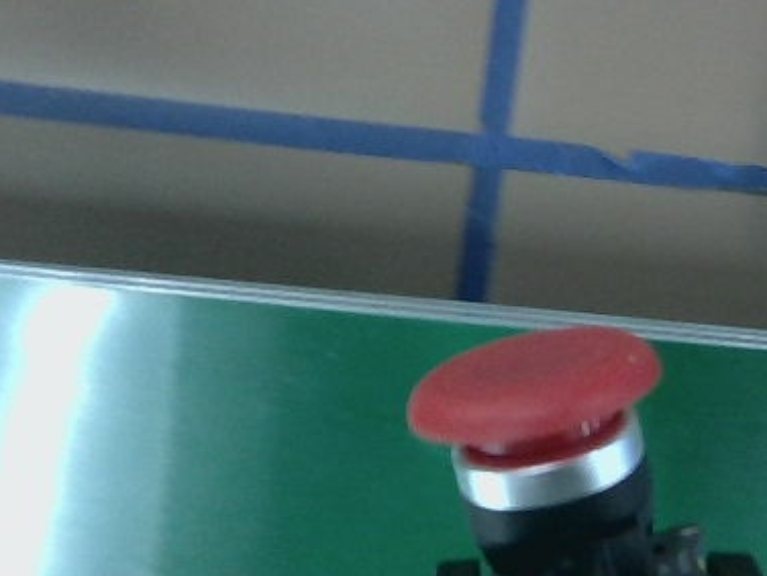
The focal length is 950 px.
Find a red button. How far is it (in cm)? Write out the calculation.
Pixel: (537, 403)
Edges: (409, 414), (662, 368)
Apparent size = √((662 − 409)² + (414 − 368)²) = 257 px
Physical size ≈ 3.9 cm
Depth = focal length × physical size ÷ apparent size = 950 × 3.9 ÷ 257 = 14.4 cm
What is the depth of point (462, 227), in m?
0.288
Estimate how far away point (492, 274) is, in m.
0.290
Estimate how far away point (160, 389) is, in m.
0.221
